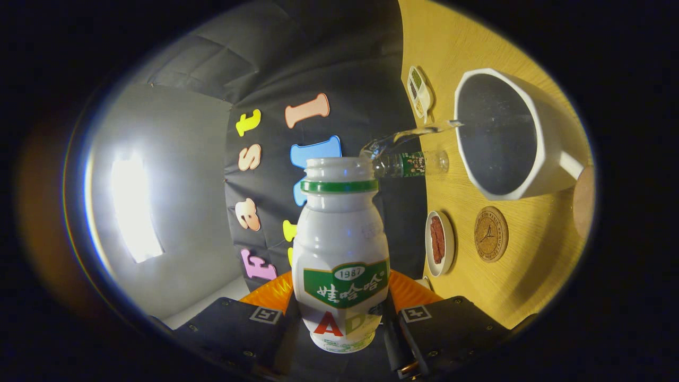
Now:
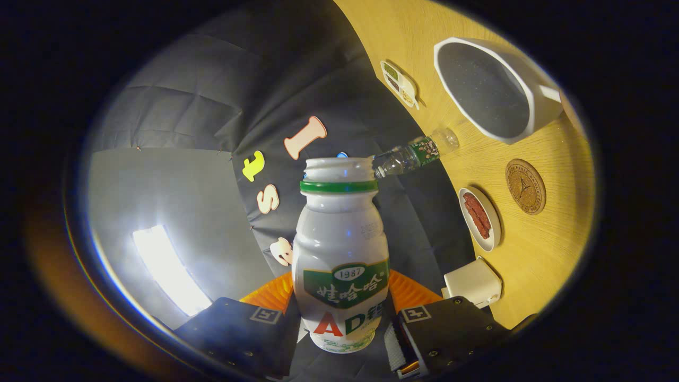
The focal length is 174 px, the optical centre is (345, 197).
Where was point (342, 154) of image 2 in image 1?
[336, 137]
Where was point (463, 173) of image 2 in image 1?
[440, 198]
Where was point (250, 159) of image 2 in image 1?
[247, 115]
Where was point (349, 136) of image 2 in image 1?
[349, 123]
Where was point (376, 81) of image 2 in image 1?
[398, 83]
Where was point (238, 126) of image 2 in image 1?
[249, 82]
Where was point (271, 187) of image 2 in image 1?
[257, 146]
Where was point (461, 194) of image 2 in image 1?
[431, 215]
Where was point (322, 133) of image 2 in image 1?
[324, 112]
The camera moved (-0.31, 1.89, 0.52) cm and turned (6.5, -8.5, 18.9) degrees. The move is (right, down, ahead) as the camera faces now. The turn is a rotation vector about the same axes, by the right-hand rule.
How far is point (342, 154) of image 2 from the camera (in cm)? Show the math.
Same point in image 1: (336, 137)
Lens distortion: too large to triangulate
Estimated depth ≈ 81.3 cm
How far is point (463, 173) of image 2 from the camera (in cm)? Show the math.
Same point in image 1: (440, 198)
Lens distortion: too large to triangulate
Estimated depth ≈ 34.7 cm
